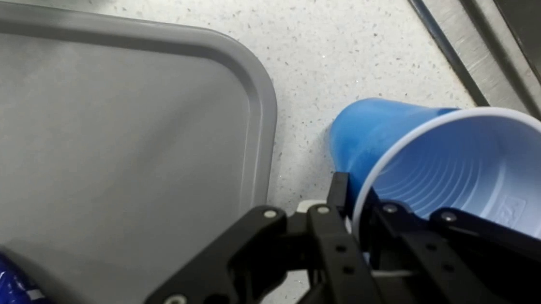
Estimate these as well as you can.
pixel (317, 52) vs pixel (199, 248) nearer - pixel (317, 52)
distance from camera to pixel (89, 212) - 11.3 inches
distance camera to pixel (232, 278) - 3.8 inches
